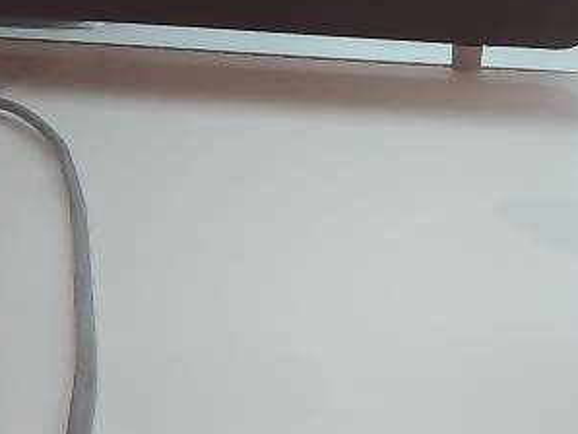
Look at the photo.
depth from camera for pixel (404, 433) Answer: The camera is 320 millimeters from pixel (404, 433).
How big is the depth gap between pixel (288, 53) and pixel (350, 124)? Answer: It's 127 millimeters deeper.
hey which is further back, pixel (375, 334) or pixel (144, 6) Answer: It would be pixel (144, 6).
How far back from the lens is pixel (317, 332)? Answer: Its depth is about 380 millimeters.
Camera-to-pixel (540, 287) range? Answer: Depth: 402 millimeters.
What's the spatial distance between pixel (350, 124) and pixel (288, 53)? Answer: approx 149 millimeters
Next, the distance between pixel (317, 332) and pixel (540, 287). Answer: Best guess: 109 millimeters.
